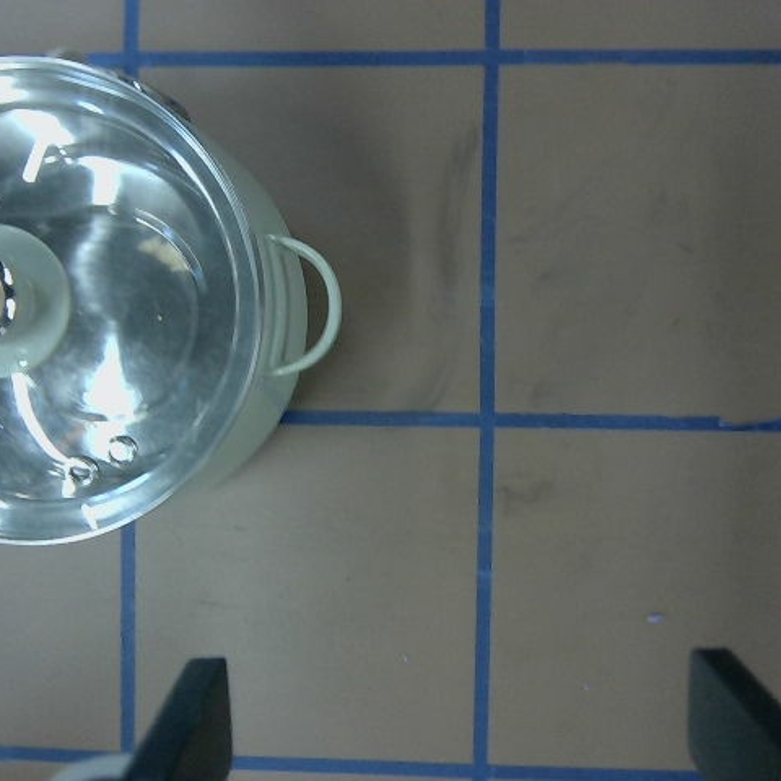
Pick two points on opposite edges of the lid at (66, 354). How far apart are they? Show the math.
Actual size ≈ 23.7 cm
Opposite edges: (66, 62), (66, 539)
Apparent size = 539 - 62 = 477 px
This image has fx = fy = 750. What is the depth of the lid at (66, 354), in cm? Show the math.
Depth = focal length · actual size / apparent size = 750 · 23.7 / 477 = 37.3 cm
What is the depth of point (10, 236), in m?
0.34
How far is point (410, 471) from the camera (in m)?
0.51
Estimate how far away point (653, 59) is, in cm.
48.7
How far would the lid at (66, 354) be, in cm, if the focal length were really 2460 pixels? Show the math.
Depth = focal length · actual size / apparent size = 2460 · 23.7 / 477 = 122.2 cm
